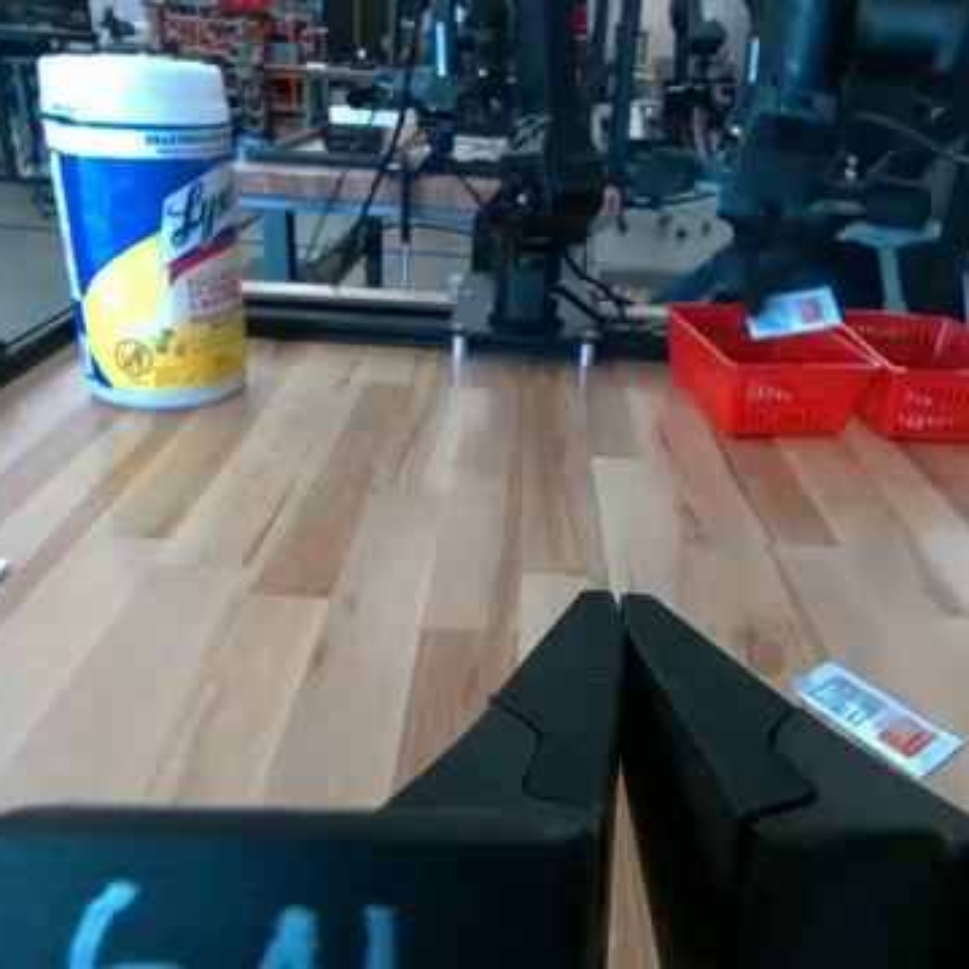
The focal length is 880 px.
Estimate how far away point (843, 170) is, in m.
0.54
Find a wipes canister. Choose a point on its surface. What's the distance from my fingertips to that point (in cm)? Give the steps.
Where the fingertips would meet: pixel (631, 646), depth ≈ 11.0 cm
Wipes canister: pixel (133, 109), depth ≈ 50.1 cm
Ahead = object depth - fingertip depth = 50.1 - 11.0 = 39.1 cm
Right of the fingertips ≈ -25.2 cm
Down from the fingertips ≈ -24.2 cm
Straight-line distance = √(ahead² + right² + down²) = √(39.1² + (-25.2)² + (-24.2)²) = 52.4 cm
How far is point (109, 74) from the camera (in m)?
0.49
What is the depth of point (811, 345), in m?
0.68
